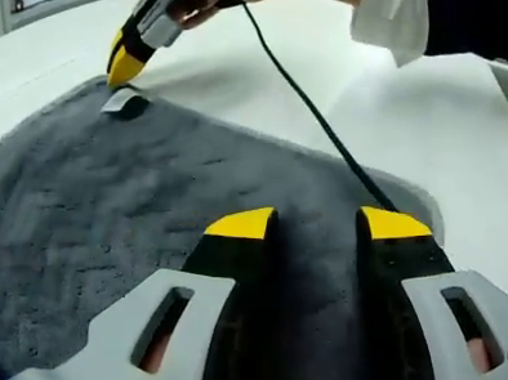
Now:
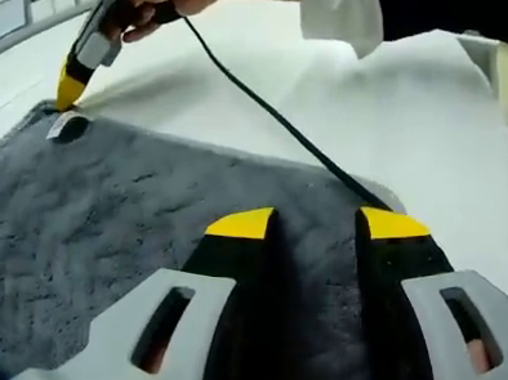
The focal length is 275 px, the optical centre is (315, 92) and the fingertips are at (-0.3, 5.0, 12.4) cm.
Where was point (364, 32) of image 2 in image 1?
[411, 45]
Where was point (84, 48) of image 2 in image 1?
[150, 28]
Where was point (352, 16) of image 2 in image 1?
[404, 28]
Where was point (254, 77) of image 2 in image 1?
[300, 73]
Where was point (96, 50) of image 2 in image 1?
[161, 31]
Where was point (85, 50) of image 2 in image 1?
[151, 30]
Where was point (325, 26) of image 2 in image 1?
[378, 33]
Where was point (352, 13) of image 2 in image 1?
[404, 25]
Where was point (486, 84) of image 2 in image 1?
out of view
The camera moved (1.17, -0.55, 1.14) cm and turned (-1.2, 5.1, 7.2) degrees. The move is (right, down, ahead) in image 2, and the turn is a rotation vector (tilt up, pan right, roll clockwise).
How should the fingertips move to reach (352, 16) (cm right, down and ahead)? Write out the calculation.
In image 1: (404, 28)
Lens distortion: too large to triangulate
Depth ≈ 22.4 cm
Right of the camera ≈ 3.1 cm
Down from the camera ≈ -6.4 cm
From the fingertips = (right, down, depth) - fingertips = (3.1, -6.4, 22.4) - (-0.3, 5.0, 12.4) = (3.4, -11.4, 10.0) cm
Would closing now pinch that exact spot? no
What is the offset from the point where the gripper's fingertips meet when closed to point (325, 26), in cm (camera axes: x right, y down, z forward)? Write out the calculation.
In image 1: (378, 33)
Lens distortion: too large to triangulate
Depth ≈ 23.3 cm
Right of the camera = (x - centre x) * depth / focal length = (325 - 315) * 23.3 / 275 = 0.8 cm
Down from the camera = (y - centre y) * depth / focal length = (26 - 92) * 23.3 / 275 = -5.6 cm
From the fingertips = (right, down, depth) - fingertips = (0.8, -5.6, 23.3) - (-0.3, 5.0, 12.4) = (1.1, -10.6, 10.9) cm
Would closing now pinch that exact spot? no
